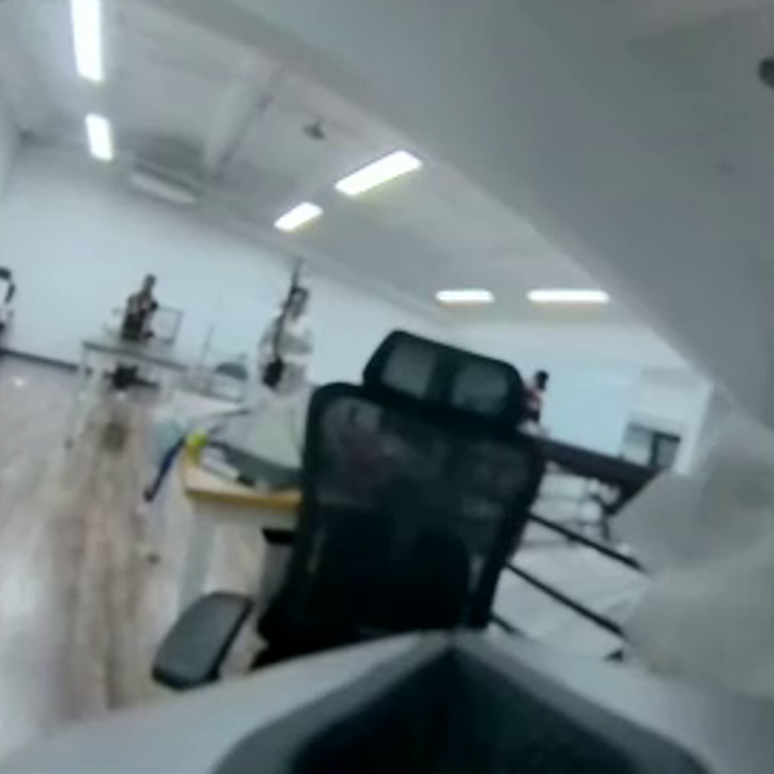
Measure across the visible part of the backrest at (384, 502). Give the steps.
Actual size ≈ 46.1 cm
Edge pixels: (304, 486), (522, 532)
Size in pixels = √((522 - 304)² + (532 - 486)²) = 223 px
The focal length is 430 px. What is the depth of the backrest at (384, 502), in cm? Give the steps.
Depth = focal length · actual size / size in pixels = 430 · 46.1 / 223 = 88.9 cm
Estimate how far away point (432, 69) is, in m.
1.49
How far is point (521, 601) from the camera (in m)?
2.78
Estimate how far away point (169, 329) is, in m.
4.92
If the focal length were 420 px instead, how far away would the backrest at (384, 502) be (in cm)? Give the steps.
Depth = focal length · actual size / size in pixels = 420 · 46.1 / 223 = 86.8 cm
